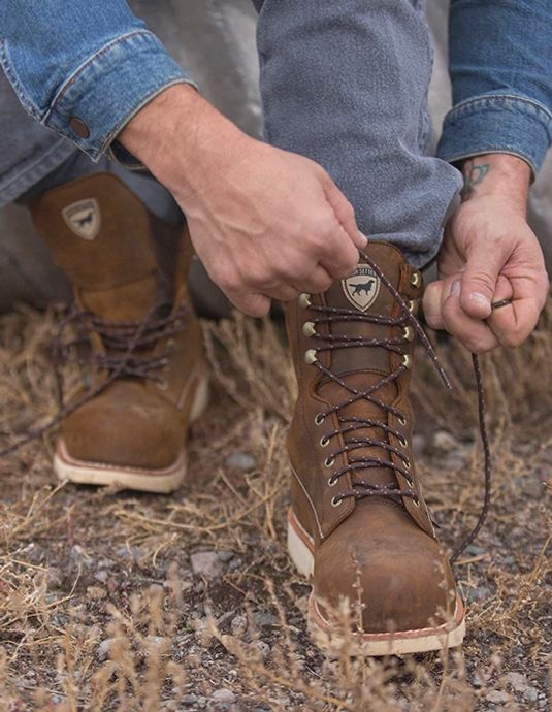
How far off is the denim jacket cuff @ (111, 90) from whoever took this picture? (in centimetres) Return JSON.
Answer:
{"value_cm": 107.4}
Range to the brown leather work boot @ (364, 465)? (in centimetres) Return JSON.
Answer:
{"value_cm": 115.3}
does the boot sole @ (366, 640) exceed 64 cm in distance from the camera
Return JSON.
Answer:
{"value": true}
Depth of the surface at (99, 334) from the viewer? (in centimetres) Return JSON.
Answer:
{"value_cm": 145.5}
Is it more than 90 cm from the camera to the surface at (137, 361)? Return JSON.
Answer:
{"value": true}
Distance, the brown leather work boot @ (364, 465) to the boot sole @ (366, 640)? (in centimetres) Return JSON.
Answer:
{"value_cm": 15.3}
